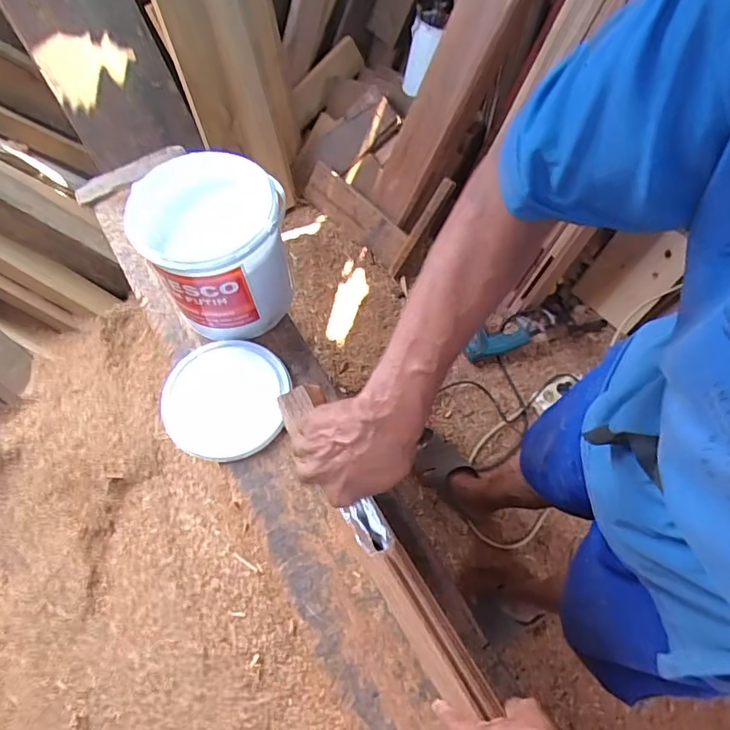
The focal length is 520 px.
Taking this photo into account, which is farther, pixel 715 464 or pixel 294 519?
pixel 294 519

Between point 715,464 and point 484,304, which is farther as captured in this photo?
point 484,304

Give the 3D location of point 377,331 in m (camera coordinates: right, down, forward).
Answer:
(0.032, -0.089, 1.408)

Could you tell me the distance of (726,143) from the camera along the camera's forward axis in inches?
9.69

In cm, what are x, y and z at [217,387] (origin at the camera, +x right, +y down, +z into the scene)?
(-20.9, 3.2, 74.3)

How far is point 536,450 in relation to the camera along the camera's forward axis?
79.0cm

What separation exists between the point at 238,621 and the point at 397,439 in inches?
18.80

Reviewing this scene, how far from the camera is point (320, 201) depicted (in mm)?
1495

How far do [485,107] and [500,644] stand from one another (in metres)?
1.294

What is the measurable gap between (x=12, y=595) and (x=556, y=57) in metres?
1.400

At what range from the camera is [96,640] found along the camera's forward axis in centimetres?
75.3

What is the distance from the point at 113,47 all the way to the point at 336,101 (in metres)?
0.618

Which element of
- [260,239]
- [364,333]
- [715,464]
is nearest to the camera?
[715,464]

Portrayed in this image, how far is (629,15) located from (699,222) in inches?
4.65

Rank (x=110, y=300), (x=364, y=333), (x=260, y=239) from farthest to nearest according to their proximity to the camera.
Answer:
(x=364, y=333) > (x=110, y=300) > (x=260, y=239)

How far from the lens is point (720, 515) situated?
31.7 cm

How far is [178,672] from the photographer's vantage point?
715 millimetres

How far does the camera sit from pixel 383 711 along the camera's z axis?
56.7 cm

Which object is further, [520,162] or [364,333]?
[364,333]

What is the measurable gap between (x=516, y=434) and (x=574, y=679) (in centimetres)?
52.6

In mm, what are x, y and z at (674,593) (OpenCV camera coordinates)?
(285, 211, 482)

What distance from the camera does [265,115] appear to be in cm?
147.4

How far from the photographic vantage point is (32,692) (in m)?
0.715
